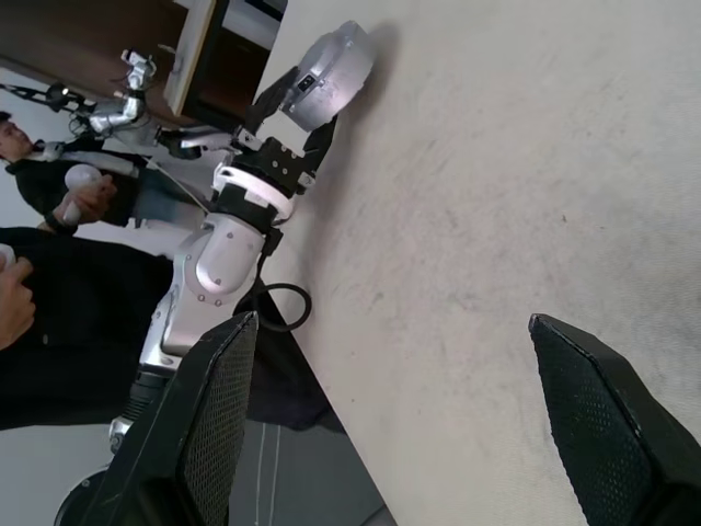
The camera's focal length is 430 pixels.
the point at (279, 195) behind the point at (582, 106) (depth)	151 millimeters
spatial distance the point at (582, 106) to the point at (296, 262)	258 millimeters
the point at (204, 255) camera depth	321 millimeters
sensor-to-point at (313, 88) distance	331 millimeters
camera range to the point at (296, 262)	389 millimeters
camera range to the point at (197, 233)	330 millimeters
lens-to-point at (310, 306) distance	351 millimeters
